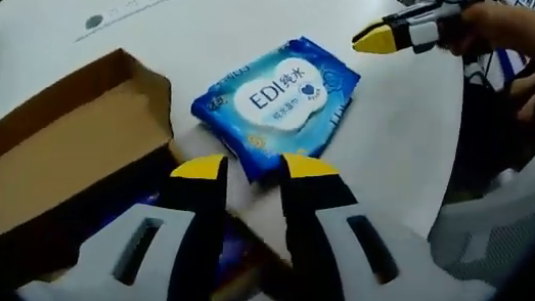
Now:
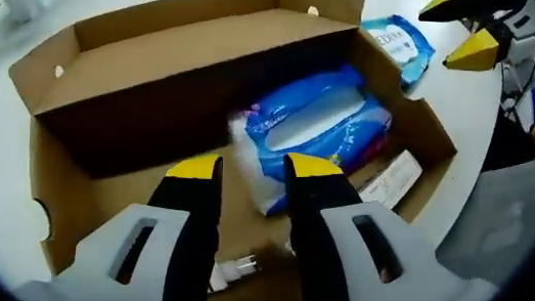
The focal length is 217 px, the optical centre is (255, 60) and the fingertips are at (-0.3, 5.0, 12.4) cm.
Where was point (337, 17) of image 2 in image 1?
[158, 115]
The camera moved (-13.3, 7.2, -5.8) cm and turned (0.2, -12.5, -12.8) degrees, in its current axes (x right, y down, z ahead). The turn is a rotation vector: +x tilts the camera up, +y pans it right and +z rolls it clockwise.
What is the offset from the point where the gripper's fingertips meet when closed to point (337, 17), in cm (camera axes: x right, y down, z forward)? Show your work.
Match in image 1: (158, 115)
Lens distortion: too large to triangulate
Depth by eye ≈ 21.8 cm
Right of the camera ≈ 8.8 cm
Down from the camera ≈ -4.5 cm
From the fingertips = (right, down, depth) − fingertips = (8.8, -4.5, 21.8) − (-0.3, 5.0, 12.4) = (9.1, -9.5, 9.4) cm
Would the fingertips close on that exact spot? no
